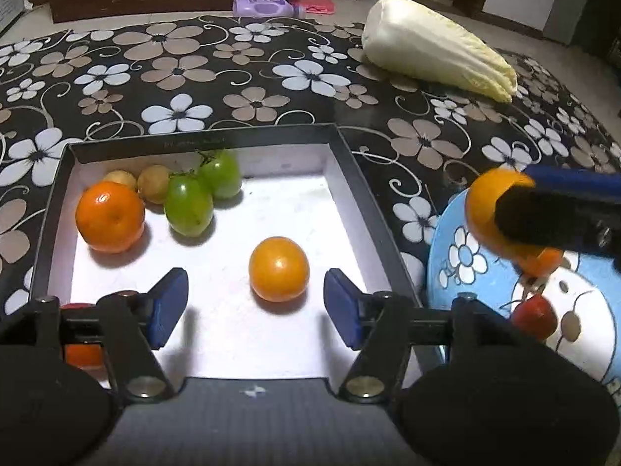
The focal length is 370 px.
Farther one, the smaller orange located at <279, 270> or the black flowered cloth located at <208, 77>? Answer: The black flowered cloth is further away.
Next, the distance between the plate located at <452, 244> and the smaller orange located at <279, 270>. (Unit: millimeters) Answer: Somewhere around 119 millimeters.
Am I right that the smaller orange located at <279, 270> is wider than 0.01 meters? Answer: Yes
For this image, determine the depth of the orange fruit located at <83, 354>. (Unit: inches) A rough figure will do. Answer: Close to 5 inches.
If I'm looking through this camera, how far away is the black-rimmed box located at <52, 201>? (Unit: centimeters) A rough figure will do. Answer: 18 centimeters.
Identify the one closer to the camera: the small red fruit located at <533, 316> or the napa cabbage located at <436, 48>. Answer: The small red fruit is the nearer one.
